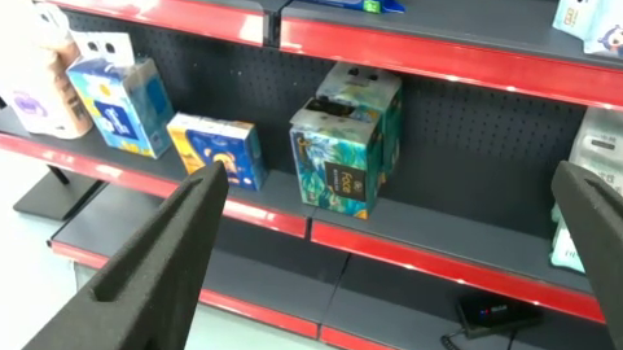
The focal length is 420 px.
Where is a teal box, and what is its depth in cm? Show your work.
Position in the image: (121, 92)
Edges: (107, 60), (155, 157)
Apparent size = √((155 - 107)² + (157 - 60)²) = 108 px
Actual size ≈ 19.4 cm
Depth = focal length · actual size / apparent size = 420 · 19.4 / 108 = 75.4 cm
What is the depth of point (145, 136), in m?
0.825
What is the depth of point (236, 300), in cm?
101.0
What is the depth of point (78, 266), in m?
1.143
